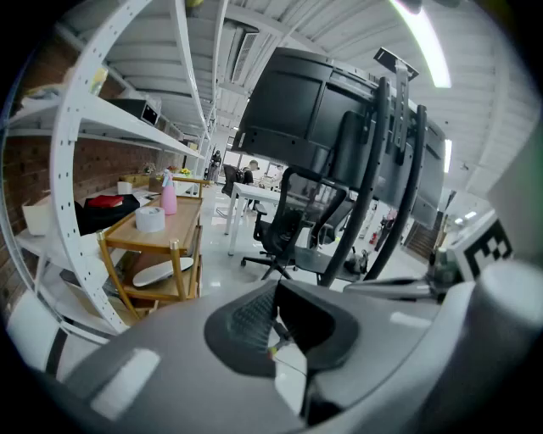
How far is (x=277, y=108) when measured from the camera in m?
0.43

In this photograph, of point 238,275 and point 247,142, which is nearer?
point 247,142

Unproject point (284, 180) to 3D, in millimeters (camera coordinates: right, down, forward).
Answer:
(69, -213, 739)

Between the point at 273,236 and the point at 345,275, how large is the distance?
522mm

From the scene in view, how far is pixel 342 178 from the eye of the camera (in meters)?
0.43

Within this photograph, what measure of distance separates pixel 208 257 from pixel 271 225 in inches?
31.43

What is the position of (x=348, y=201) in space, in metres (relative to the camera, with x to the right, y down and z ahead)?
(0.886, -0.183, 1.377)

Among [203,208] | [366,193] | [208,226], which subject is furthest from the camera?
[203,208]

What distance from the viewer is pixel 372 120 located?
36.1 cm

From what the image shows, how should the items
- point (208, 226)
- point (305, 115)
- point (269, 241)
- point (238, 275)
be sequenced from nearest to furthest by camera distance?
point (305, 115) → point (269, 241) → point (238, 275) → point (208, 226)

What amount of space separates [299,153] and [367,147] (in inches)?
10.70

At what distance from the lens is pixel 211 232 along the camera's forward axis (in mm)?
1640

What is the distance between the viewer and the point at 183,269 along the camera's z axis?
476 mm

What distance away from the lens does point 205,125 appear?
1443 millimetres

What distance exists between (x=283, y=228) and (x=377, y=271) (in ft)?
2.03

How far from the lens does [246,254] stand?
142.7 centimetres

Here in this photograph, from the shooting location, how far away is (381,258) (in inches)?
16.70

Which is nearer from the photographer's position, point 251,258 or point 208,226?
point 251,258

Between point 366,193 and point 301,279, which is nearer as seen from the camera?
point 366,193

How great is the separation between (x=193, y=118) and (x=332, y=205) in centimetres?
176.3

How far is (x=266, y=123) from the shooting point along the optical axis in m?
0.44

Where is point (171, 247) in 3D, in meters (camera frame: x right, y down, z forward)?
(-0.268, 0.080, 0.282)

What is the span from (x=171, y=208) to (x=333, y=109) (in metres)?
0.82
